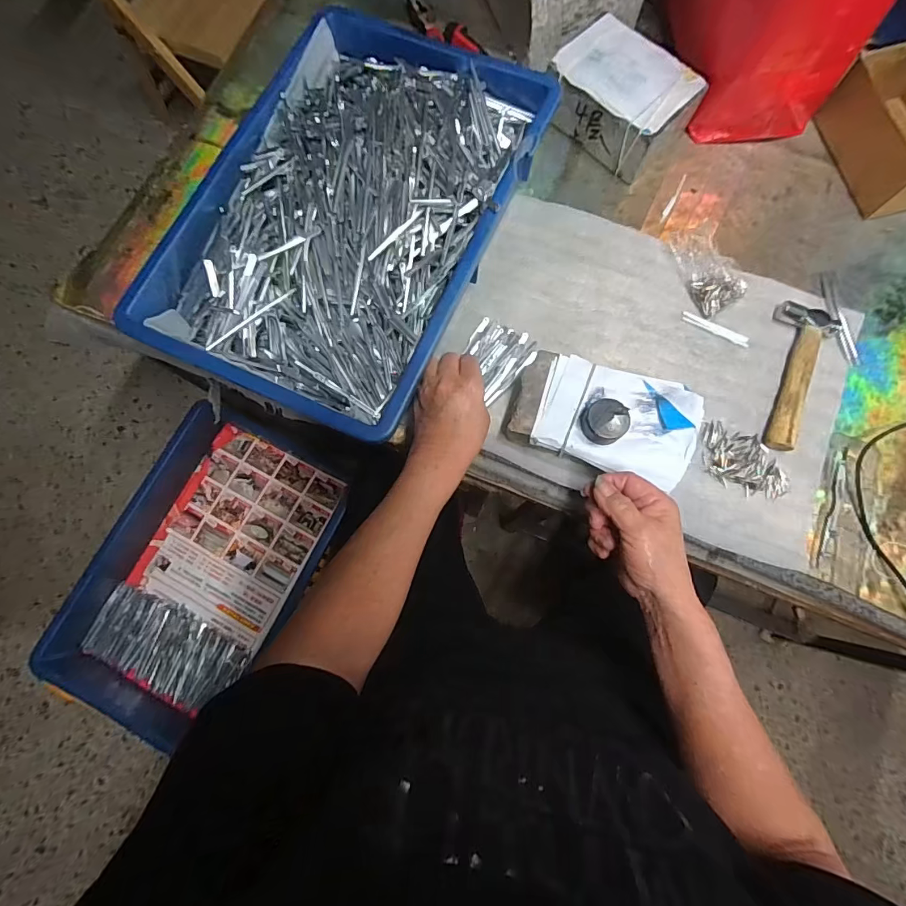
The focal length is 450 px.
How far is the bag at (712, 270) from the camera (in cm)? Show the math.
Edge pixels: (678, 233), (730, 306)
Actual size across the line of sight ≈ 9.6 cm
Size in pixels = √((730 - 678)² + (306 - 233)²) = 90 px
Depth = focal length × actual size / size in pixels = 450 × 9.6 / 90 = 48.0 cm
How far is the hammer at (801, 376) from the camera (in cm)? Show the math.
Edge pixels: (809, 308), (773, 451)
Actual size across the line of sight ≈ 15.2 cm
Size in pixels = √((809 - 773)² + (451 - 308)²) = 147 px
Depth = focal length × actual size / size in pixels = 450 × 15.2 / 147 = 46.5 cm
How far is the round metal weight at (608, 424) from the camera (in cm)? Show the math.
Edge pixels: (579, 421), (630, 421)
Actual size across the line of sight ≈ 4.7 cm
Size in pixels = 630 - 579 = 51 px
Depth = focal length × actual size / size in pixels = 450 × 4.7 / 51 = 41.5 cm
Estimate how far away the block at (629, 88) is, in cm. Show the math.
Edge pixels: (560, 48), (672, 139)
Actual size across the line of sight ≈ 16.5 cm
Size in pixels = √((672 - 560)² + (139 - 48)²) = 144 px
Depth = focal length × actual size / size in pixels = 450 × 16.5 / 144 = 51.6 cm
